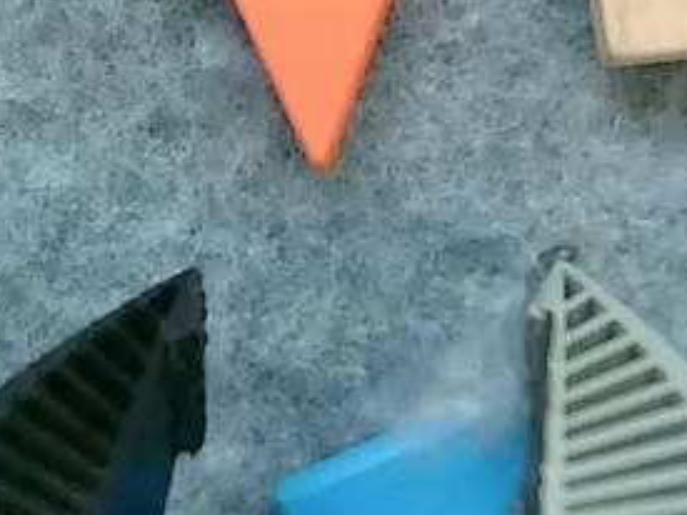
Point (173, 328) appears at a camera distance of 11cm.
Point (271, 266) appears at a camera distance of 13cm.
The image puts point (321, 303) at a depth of 13cm.
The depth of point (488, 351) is 13cm.
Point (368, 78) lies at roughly 13cm from the camera.
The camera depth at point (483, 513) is 12cm.
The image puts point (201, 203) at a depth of 13cm.
